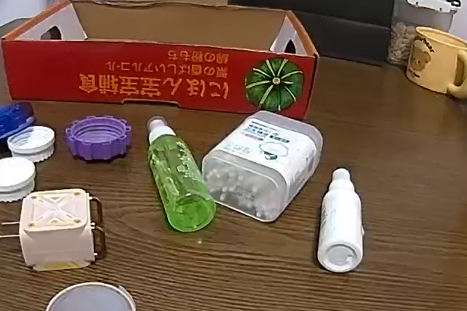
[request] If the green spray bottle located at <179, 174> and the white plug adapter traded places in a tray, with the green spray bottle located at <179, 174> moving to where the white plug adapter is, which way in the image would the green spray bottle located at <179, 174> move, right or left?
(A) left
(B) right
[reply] A
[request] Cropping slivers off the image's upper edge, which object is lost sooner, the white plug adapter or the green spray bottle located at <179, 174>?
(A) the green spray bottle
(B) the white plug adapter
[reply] A
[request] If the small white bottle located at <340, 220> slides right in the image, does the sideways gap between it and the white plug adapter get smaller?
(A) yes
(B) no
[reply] B
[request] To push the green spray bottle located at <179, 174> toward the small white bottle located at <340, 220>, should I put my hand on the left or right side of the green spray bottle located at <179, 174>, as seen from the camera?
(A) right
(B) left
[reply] B
